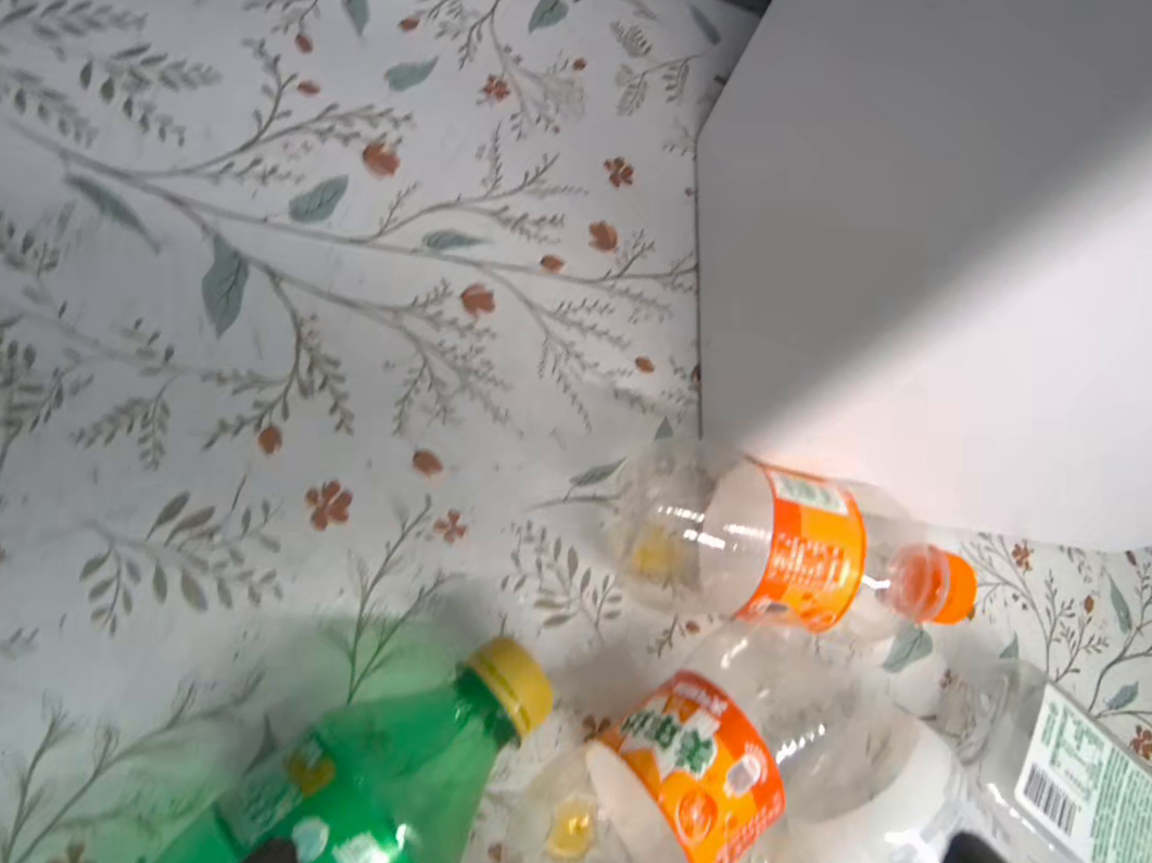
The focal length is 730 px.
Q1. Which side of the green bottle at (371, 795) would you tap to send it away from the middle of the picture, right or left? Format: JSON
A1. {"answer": "right"}

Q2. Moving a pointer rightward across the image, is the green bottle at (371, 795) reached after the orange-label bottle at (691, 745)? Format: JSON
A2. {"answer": "no"}

